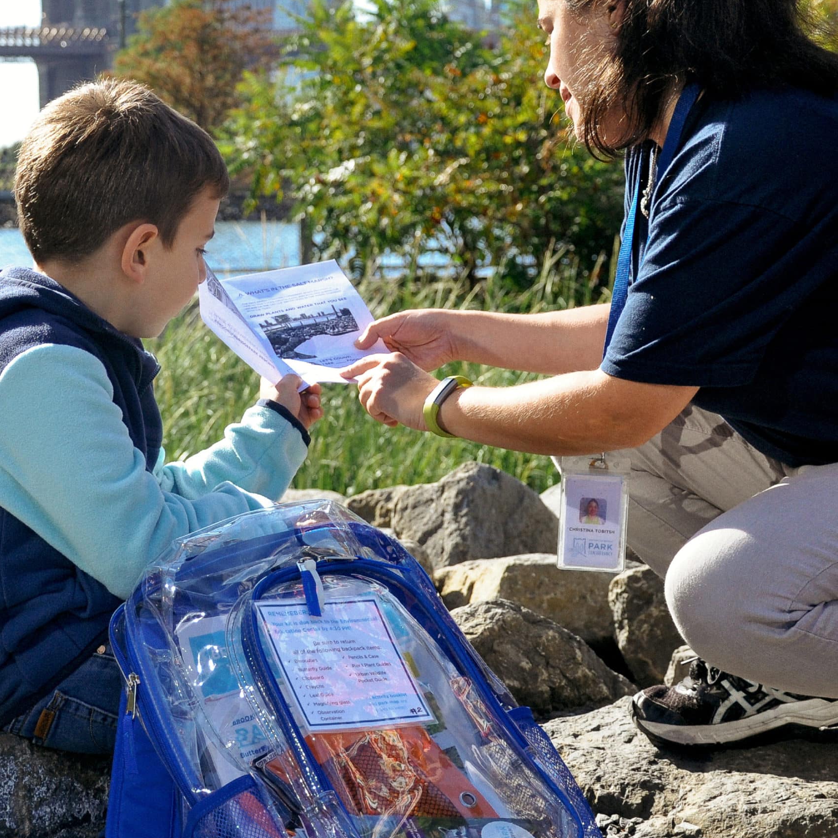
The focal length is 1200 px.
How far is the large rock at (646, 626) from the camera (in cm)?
261.9
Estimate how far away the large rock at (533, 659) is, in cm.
239.5
